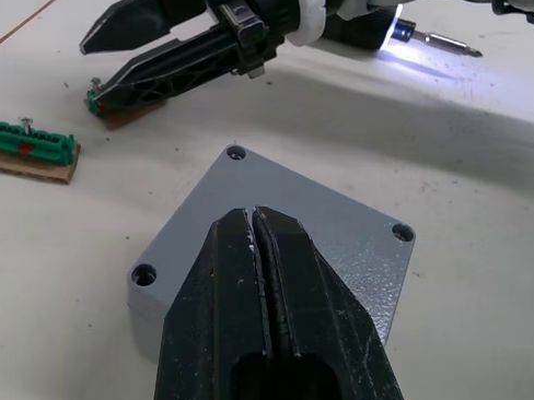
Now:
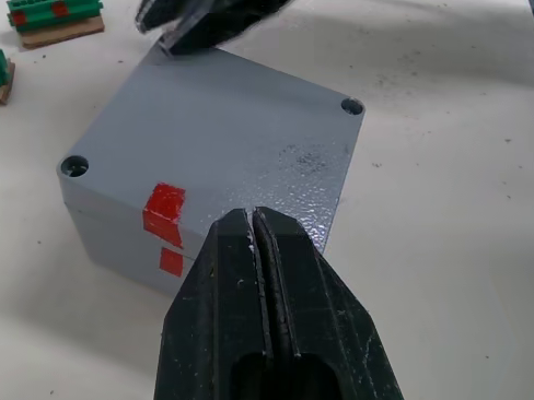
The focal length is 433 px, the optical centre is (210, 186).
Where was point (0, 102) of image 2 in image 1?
[64, 181]
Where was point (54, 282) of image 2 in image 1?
[101, 369]
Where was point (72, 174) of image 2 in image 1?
[139, 281]
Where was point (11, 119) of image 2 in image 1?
[73, 199]
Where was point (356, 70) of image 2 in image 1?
[400, 174]
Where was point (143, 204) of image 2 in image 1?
hidden
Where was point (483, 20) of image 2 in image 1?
[525, 132]
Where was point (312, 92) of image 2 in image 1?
[368, 215]
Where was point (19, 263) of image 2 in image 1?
[70, 346]
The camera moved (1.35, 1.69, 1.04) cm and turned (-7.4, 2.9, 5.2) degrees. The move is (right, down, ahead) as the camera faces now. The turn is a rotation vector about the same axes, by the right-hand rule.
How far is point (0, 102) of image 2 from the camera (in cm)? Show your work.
Match in image 1: (64, 181)
Lens distortion: small
Corrected for the turn = (64, 181) rotated by (7.4, -2.9, -5.2) degrees = (35, 139)
Disparity in y = 139 − 102 = 37 px
Pixels from centre = 139 − 186 = -47 px
Depth = (focal length × move down − pixels from centre × move ahead) ÷ disparity = (433 × 1.69 − (-47) × 1.04) ÷ 37 = (731.77 − (-48.88)) ÷ 37 = 780.65 ÷ 37 = 21.1 cm
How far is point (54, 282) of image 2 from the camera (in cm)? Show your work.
Match in image 1: (101, 369)
Lens distortion: small
Corrected for the turn = (101, 369) rotated by (7.4, -2.9, -5.2) degrees = (97, 318)
Disparity in x = 97 − 54 = 43 px
Pixels from centre = 97 − 210 = -113 px
Depth = (focal length × move right − pixels from centre × move ahead) ÷ disparity = (433 × 1.35 − (-113) × 1.04) ÷ 43 = (584.55 − (-117.52)) ÷ 43 = 702.07 ÷ 43 = 16.3 cm
